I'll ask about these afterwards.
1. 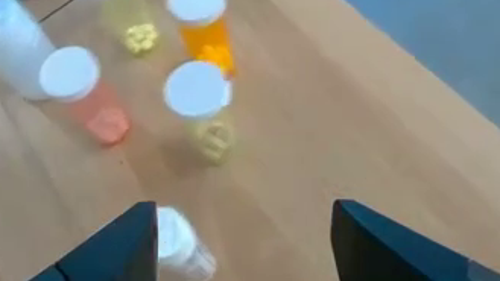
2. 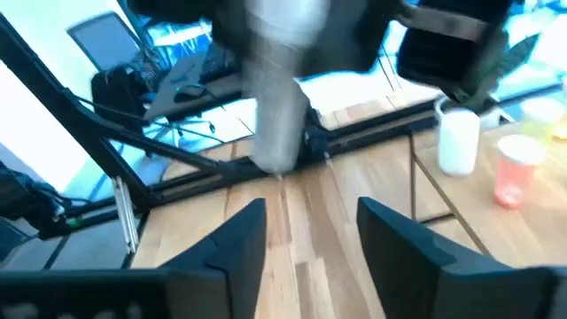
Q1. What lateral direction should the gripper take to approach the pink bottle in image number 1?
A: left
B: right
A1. A

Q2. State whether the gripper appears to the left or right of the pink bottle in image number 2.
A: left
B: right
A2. A

